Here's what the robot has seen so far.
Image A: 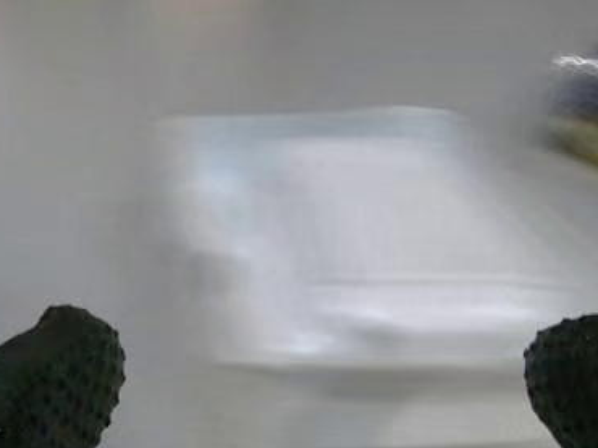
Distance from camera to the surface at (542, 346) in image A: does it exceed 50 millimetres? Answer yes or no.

yes

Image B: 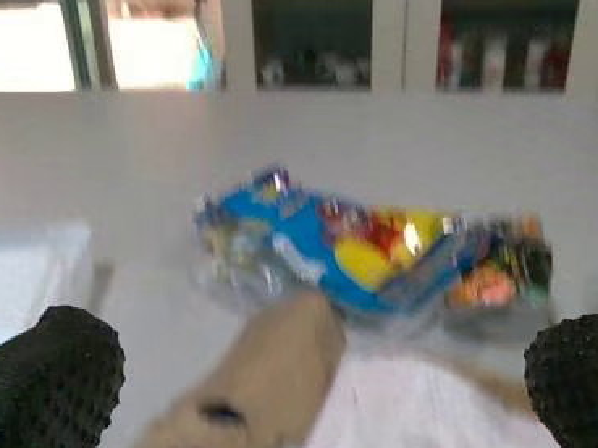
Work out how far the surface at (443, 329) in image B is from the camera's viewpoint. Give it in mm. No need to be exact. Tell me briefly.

Roughly 288 millimetres.

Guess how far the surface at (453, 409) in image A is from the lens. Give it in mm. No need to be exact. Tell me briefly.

I'd say 145 millimetres.

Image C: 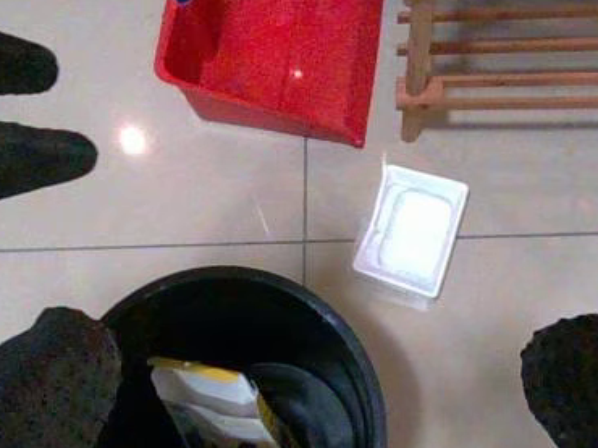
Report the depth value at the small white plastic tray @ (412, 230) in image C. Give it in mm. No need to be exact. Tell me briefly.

Around 746 millimetres.

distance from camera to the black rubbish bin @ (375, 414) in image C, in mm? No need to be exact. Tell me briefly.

456 millimetres, roughly.

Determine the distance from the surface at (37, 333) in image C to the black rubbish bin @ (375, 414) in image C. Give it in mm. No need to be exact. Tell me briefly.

Straight line: 400 millimetres.

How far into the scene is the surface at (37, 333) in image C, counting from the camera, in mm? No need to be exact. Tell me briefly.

86 millimetres.

